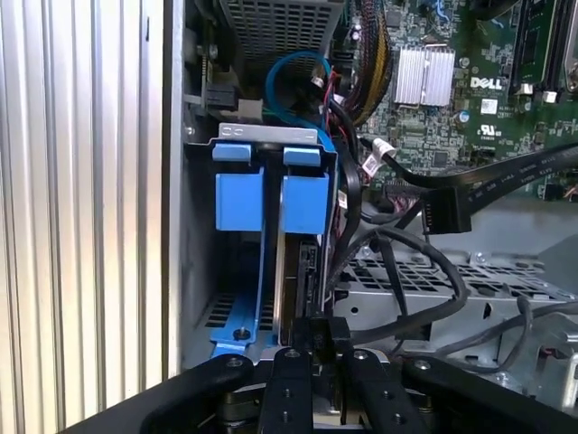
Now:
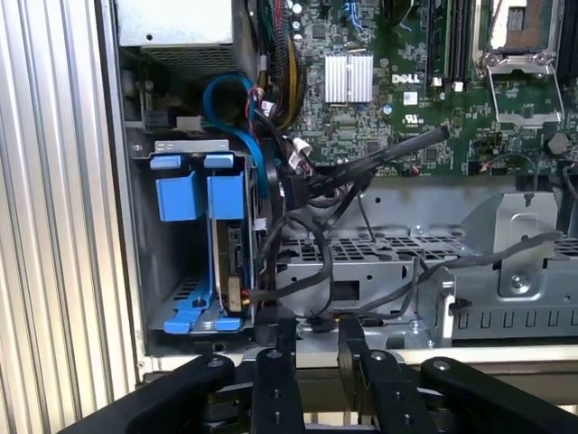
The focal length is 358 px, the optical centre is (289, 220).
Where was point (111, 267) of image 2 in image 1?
[120, 273]
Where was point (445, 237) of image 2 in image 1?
[511, 268]
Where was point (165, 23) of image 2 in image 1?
out of view
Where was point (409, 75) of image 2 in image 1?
[491, 79]
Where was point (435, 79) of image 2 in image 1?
[525, 85]
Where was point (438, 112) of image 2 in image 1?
[519, 125]
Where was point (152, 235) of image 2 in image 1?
[193, 245]
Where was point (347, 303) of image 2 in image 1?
[415, 344]
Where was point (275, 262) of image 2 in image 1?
[335, 288]
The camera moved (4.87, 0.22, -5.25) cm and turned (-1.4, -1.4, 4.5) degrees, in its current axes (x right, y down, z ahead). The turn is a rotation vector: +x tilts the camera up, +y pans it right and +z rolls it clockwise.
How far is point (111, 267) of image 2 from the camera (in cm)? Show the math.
In image 1: (120, 273)
Lens distortion: small
Without the rotation = (120, 273) rotated by (1.4, 1.4, -4.5) degrees = (135, 276)
Parallax in x = 135 - 111 = 24 px
Pixels from centre = 135 - 289 = -154 px
Depth = (focal length × move right - pixels from centre × move ahead) / parallax = (358 × 4.87 - (-154) × (-5.25)) / 24 = (1743.46 - 808.5) / 24 = 934.96 / 24 = 39.0 cm
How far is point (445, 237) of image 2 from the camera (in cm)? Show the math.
In image 1: (511, 268)
Lens distortion: small
Without the rotation = (511, 268) rotated by (1.4, 1.4, -4.5) degrees = (526, 242)
Parallax in x = 526 - 445 = 81 px
Pixels from centre = 526 - 289 = 237 px
Depth = (focal length × move right - pixels from centre × move ahead) / parallax = (358 × 4.87 - 237 × (-5.25)) / 81 = (1743.46 - (-1244.25)) / 81 = 2987.71 / 81 = 36.9 cm
